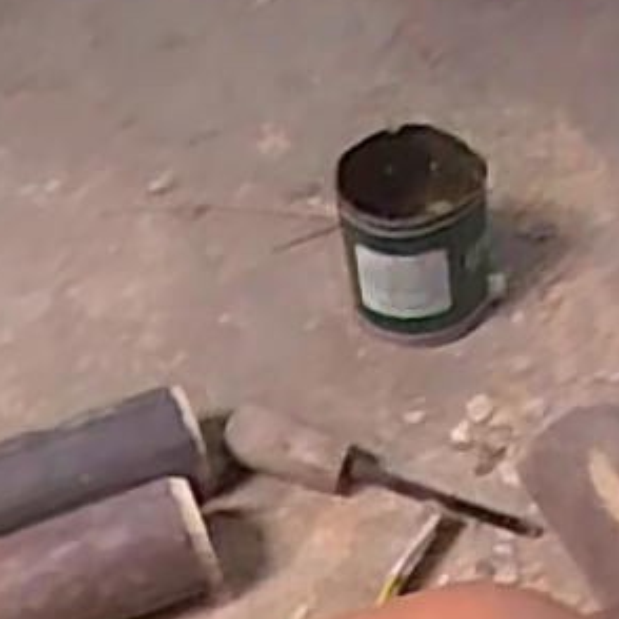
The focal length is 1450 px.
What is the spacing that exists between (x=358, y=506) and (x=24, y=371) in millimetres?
271

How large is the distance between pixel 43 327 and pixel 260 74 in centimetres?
31.5

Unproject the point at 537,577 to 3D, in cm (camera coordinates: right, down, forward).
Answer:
(14.2, 16.6, 88.3)

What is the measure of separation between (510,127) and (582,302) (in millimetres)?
189

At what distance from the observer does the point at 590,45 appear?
1.23 m

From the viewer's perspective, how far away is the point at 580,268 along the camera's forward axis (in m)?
1.05

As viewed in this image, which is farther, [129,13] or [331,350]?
[129,13]

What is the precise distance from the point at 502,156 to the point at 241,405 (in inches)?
12.45

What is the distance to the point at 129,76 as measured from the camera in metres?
1.25

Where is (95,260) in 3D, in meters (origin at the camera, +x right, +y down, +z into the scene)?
(-0.160, -0.037, 1.099)

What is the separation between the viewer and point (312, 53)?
125.1 cm

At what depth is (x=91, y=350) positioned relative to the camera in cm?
104.2

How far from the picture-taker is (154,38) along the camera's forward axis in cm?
129.0

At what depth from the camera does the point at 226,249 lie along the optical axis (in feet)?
3.61

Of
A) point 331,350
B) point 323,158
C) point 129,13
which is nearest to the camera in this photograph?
point 331,350

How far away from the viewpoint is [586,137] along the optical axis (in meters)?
1.15

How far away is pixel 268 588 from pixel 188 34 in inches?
23.17

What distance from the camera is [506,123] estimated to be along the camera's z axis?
45.62 inches

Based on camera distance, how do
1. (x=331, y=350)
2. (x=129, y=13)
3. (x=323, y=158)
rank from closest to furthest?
(x=331, y=350) → (x=323, y=158) → (x=129, y=13)

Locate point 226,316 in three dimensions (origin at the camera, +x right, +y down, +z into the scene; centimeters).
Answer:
(-6.0, 0.6, 104.8)

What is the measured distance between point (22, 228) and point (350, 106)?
28.8 cm
